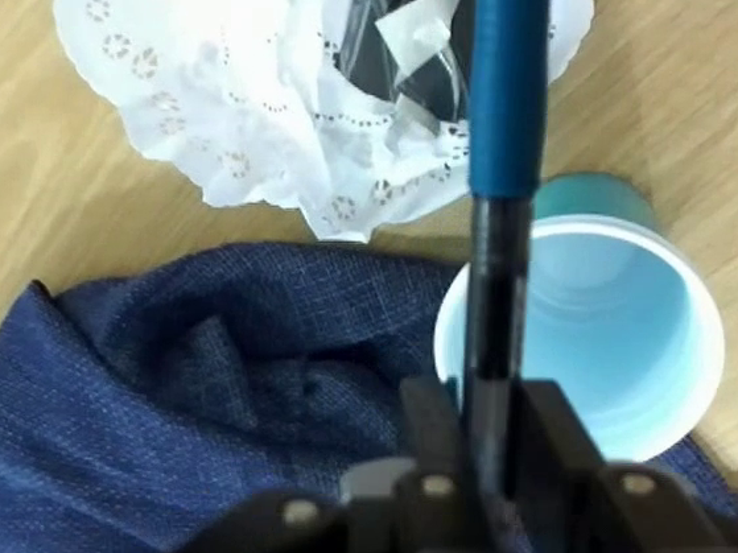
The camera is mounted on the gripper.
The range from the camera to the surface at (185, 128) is 47.7 centimeters.
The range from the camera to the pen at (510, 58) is 15.5 centimeters.
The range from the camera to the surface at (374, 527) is 12.5 centimeters.
